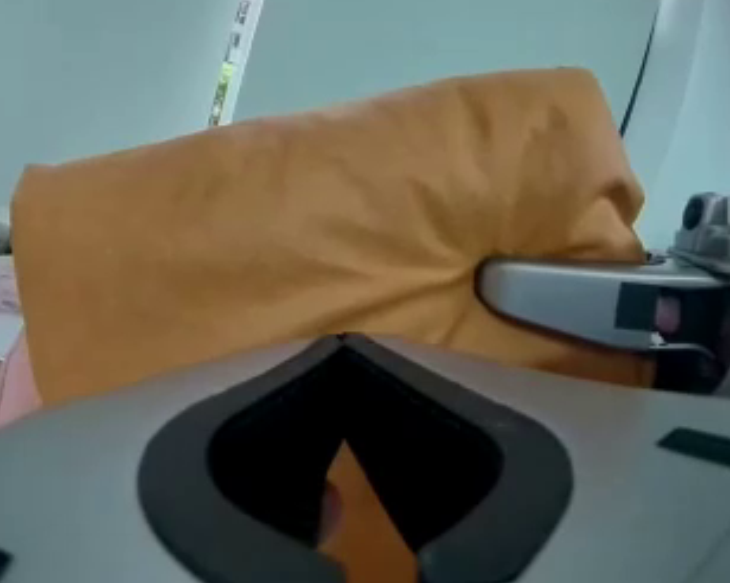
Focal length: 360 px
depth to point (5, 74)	45.5 cm.
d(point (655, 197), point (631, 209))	174.5 cm.
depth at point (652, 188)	137.7 cm.
